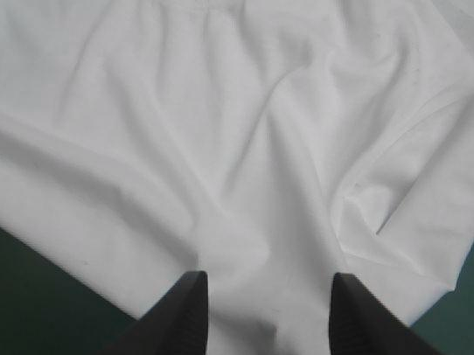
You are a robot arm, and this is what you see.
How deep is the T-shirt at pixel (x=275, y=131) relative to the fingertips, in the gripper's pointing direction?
Roughly 0.18 m
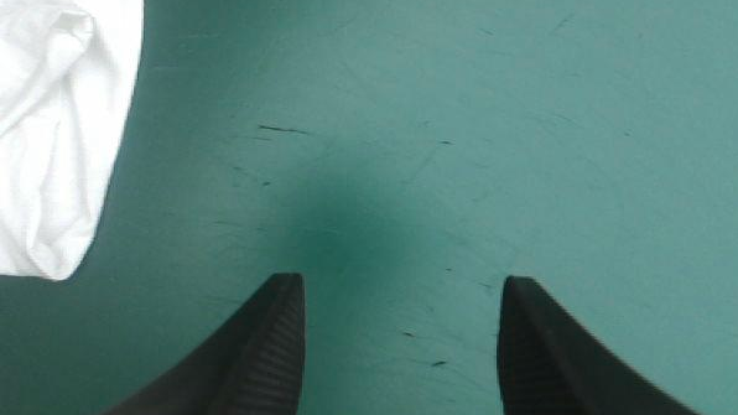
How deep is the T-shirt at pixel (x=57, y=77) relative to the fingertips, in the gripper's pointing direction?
Roughly 0.14 m
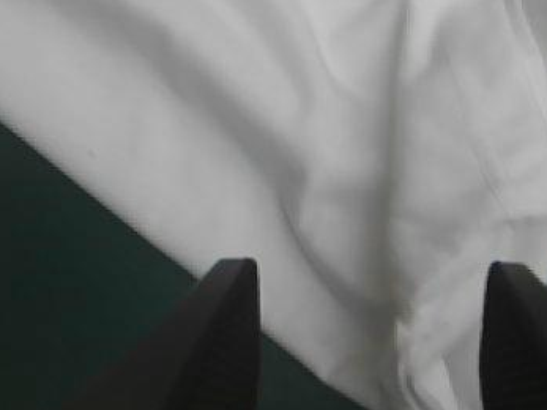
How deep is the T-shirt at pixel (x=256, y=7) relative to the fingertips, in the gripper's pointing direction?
Roughly 0.17 m
